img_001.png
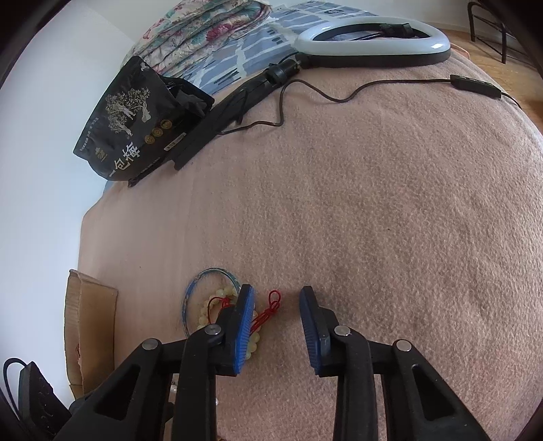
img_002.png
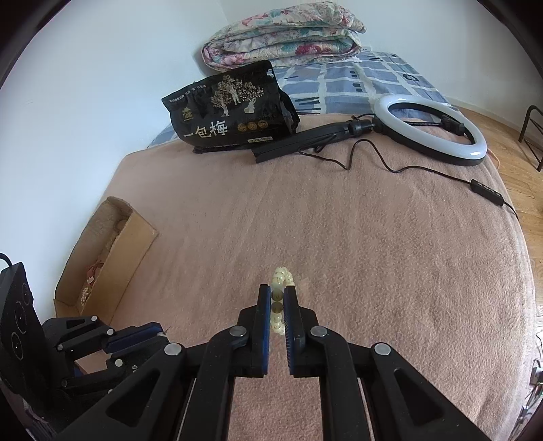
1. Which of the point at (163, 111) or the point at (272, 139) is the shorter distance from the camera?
Looks like the point at (272, 139).
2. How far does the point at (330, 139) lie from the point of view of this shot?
30.3 cm.
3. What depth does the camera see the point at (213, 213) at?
About 29.6 cm.
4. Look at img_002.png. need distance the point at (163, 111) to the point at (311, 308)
87.9 cm
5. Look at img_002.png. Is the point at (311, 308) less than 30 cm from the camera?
yes
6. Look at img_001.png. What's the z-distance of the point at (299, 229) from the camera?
I'd say 14.2 cm.
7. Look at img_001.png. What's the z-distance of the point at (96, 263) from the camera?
That's 32.6 cm.
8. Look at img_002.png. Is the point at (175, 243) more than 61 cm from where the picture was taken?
no
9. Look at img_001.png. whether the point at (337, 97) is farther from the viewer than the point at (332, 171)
yes
